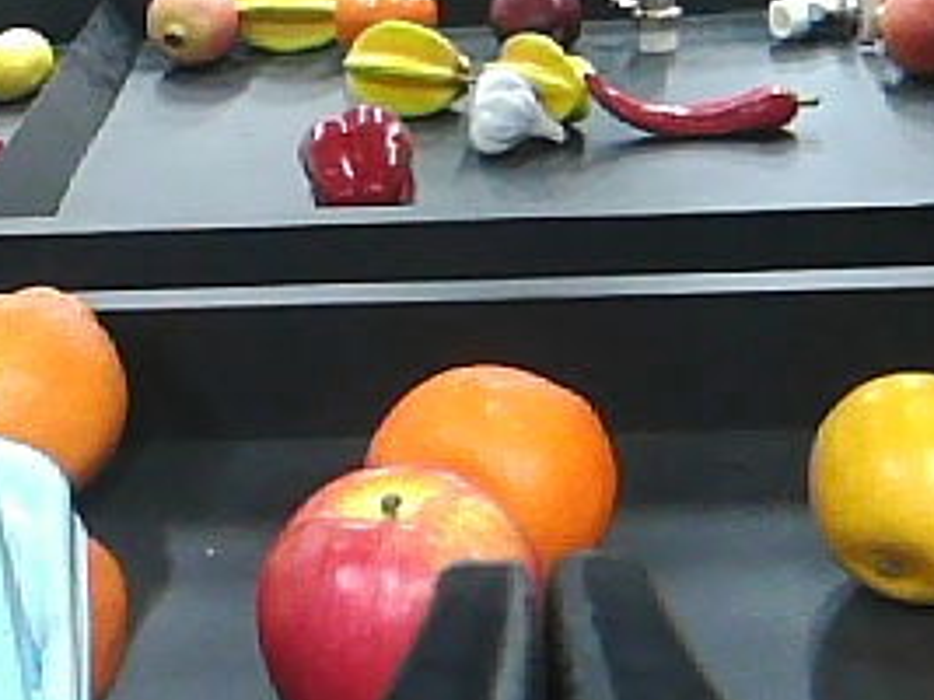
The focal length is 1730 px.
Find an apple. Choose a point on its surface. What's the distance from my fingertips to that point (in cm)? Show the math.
Where the fingertips would meet: at (530, 683), depth ≈ 12.0 cm
Apple: at (344, 589), depth ≈ 55.3 cm
Forward = object depth − fingertip depth = 55.3 − 12.0 = 43.3 cm
Right of the fingertips ≈ -5.9 cm
Down from the fingertips ≈ 7.8 cm
Distance = √(forward² + right² + down²) = √(43.3² + (-5.9)² + 7.8²) = 44.4 cm
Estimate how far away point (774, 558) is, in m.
0.699
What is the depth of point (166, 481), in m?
0.799
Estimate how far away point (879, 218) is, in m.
0.879
